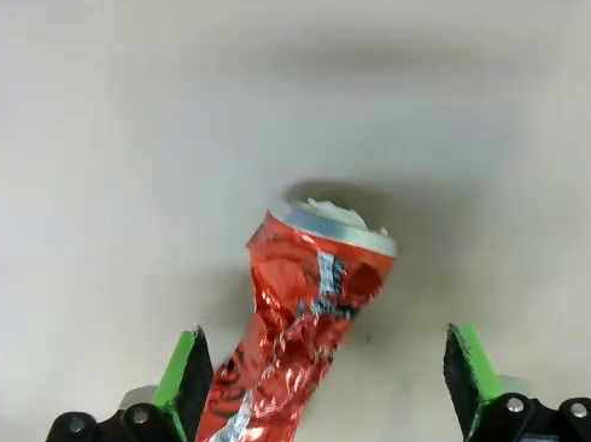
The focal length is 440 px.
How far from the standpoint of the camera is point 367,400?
20.1 cm

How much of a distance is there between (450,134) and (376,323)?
0.091 m

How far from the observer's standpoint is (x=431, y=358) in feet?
0.631

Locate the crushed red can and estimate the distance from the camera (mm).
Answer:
(292, 345), 151 mm

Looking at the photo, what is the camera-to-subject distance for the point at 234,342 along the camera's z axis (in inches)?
8.04

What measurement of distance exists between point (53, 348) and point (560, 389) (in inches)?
11.21

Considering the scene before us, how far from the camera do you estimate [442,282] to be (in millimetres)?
185

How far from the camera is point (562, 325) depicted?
0.591ft

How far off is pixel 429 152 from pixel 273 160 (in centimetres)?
6.7

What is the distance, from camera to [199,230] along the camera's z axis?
0.645ft

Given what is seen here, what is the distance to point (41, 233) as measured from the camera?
0.210 metres

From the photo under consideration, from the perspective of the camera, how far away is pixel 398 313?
191mm

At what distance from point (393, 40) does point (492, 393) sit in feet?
0.464

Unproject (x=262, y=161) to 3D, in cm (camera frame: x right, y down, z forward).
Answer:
(-1.4, -2.6, 18.7)

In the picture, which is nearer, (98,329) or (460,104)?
(460,104)

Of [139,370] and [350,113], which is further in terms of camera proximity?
[139,370]

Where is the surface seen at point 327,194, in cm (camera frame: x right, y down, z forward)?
(1.4, -1.1, 18.6)
